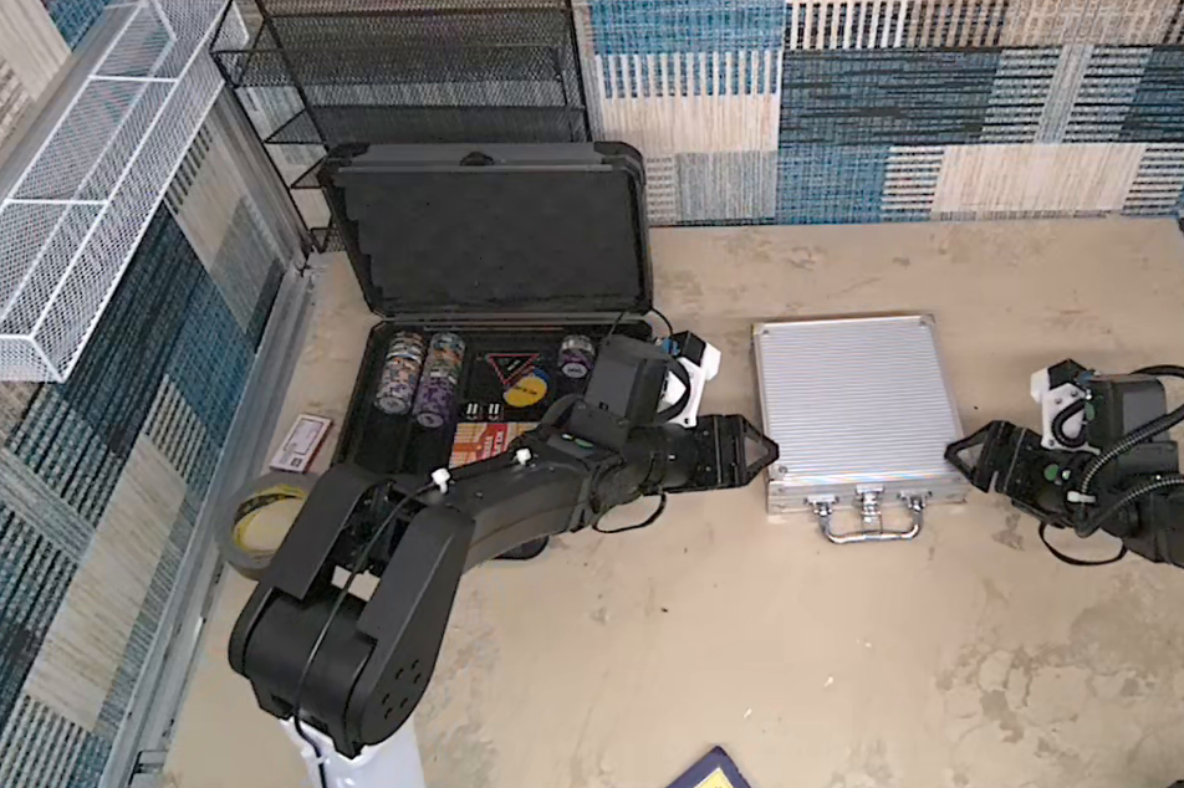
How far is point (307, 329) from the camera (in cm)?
115.4
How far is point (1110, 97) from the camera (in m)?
1.133
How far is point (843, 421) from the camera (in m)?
0.992
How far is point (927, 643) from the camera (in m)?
0.893
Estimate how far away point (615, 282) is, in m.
1.054
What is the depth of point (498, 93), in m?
1.113
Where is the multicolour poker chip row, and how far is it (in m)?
(419, 369), 1.053 m
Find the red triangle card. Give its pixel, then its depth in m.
(509, 366), 1.075 m
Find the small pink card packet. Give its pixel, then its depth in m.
(304, 438), 1.032 m
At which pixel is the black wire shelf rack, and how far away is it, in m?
(315, 68), 1.076 m
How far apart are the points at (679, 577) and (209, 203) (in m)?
0.678
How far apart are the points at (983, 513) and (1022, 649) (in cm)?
14.1
